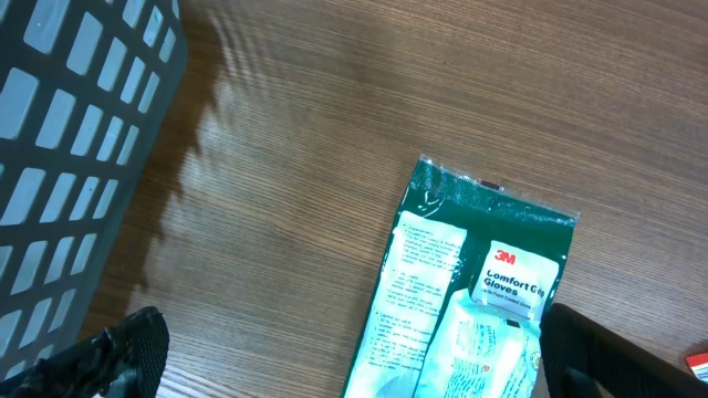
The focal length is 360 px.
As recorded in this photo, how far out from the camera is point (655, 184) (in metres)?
0.294

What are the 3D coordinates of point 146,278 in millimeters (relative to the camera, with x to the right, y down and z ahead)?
(-161, 60, 274)

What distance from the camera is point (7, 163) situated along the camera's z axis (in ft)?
0.458

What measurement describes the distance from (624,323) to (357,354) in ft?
0.712

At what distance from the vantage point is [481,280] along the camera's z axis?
0.270 meters

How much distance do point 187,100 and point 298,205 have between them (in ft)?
0.398

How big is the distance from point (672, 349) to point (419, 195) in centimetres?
24.1

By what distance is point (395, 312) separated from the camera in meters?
0.266

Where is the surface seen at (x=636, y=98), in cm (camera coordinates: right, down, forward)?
(23.5, -8.5, 29.7)

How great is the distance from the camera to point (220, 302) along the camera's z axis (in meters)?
0.275

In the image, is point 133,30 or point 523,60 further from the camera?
point 523,60

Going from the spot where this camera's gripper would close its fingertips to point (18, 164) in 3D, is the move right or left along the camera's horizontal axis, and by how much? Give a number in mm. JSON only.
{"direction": "left", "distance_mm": 137}

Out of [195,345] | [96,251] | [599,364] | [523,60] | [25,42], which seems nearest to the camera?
[599,364]

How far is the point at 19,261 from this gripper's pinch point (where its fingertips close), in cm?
17.3

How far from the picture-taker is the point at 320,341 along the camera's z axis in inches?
10.89

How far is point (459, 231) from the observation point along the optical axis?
27.4 cm

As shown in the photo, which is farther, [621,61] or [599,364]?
[621,61]

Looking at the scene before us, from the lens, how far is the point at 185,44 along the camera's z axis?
0.870 feet

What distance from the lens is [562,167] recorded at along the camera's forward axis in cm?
29.2

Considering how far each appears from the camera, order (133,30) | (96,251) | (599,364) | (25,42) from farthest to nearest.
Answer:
1. (96,251)
2. (133,30)
3. (25,42)
4. (599,364)

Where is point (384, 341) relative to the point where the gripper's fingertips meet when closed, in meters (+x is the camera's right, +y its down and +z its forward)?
(0.022, 0.070, 0.168)

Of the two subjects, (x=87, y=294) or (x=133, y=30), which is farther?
(x=87, y=294)

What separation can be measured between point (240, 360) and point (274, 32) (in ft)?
0.853

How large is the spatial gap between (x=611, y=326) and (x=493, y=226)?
0.129m

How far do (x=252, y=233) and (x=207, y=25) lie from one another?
0.171 meters

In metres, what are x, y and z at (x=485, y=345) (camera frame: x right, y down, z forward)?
(0.084, 0.095, 0.232)

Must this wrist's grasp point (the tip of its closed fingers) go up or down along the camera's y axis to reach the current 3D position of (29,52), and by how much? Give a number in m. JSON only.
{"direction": "up", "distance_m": 0.088}
